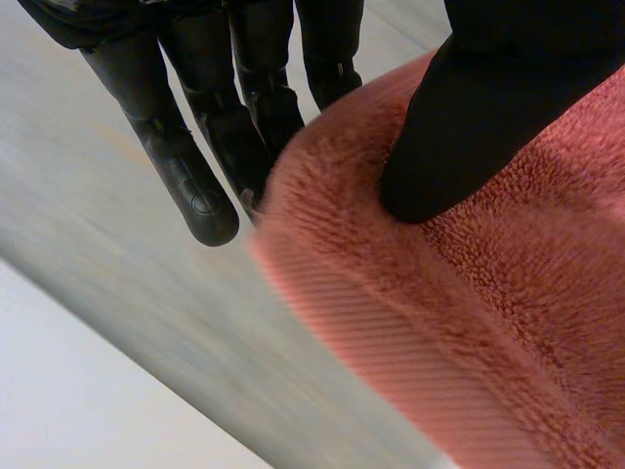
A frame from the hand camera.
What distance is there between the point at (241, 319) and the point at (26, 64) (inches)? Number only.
17.6

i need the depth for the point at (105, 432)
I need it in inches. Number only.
19.6

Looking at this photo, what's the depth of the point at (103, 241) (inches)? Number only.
20.1

